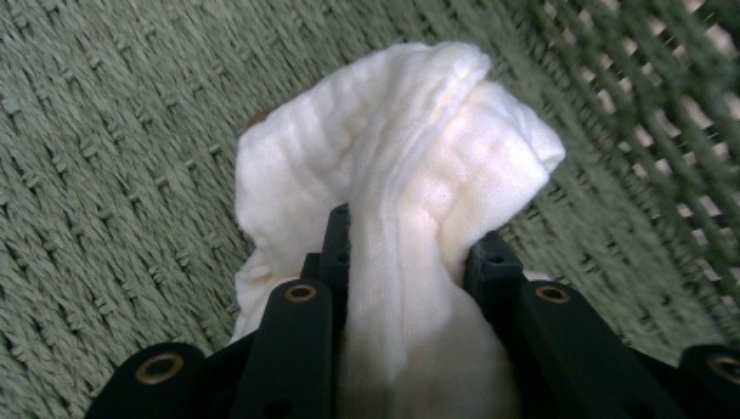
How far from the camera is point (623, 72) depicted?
0.111 metres

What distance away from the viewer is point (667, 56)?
9.8cm

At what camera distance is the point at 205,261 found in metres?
0.128

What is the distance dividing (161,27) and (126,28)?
12 mm

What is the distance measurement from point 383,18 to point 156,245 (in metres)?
0.112

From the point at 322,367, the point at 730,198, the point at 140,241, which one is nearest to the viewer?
the point at 322,367

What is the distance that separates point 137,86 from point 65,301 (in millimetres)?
77

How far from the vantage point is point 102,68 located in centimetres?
13.4

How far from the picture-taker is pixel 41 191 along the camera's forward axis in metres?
0.129

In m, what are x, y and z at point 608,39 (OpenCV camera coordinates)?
(0.069, -0.050, 0.109)

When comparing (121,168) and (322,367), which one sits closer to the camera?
(322,367)

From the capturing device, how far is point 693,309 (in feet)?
0.433

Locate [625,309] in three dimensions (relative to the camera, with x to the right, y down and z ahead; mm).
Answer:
(89, 35, 132)

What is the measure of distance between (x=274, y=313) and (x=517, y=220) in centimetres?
9.8

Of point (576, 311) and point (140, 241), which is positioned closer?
point (576, 311)

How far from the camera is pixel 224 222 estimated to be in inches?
5.10

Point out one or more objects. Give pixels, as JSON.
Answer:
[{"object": "cloth", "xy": [393, 149]}]

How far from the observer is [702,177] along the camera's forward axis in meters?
0.108
